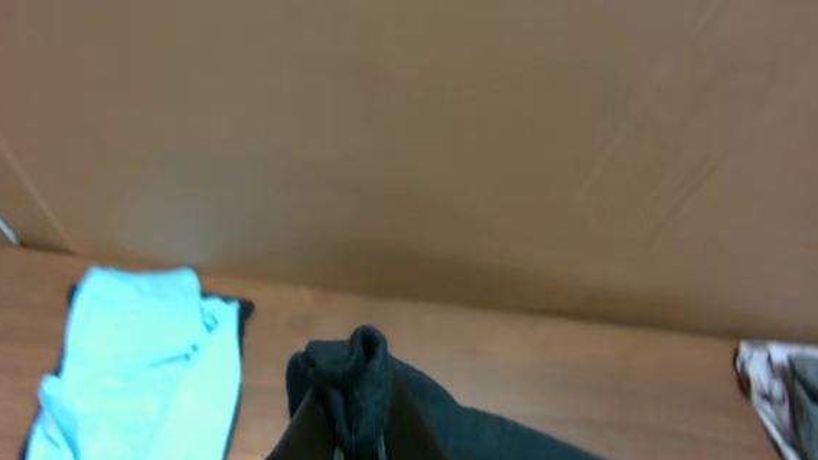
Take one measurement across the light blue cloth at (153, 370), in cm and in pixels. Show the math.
Real size ≈ 22.0 cm
Opposite edges: (61, 370), (240, 370)
Size in pixels = 240 - 61 = 179 px
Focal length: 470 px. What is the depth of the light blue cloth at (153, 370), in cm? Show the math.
Depth = focal length · real size / size in pixels = 470 · 22.0 / 179 = 57.8 cm
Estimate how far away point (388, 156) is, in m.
0.51
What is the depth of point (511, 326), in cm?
73.5
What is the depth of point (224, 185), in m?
0.57
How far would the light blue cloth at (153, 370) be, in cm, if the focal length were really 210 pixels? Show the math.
Depth = focal length · real size / size in pixels = 210 · 22.0 / 179 = 25.8 cm
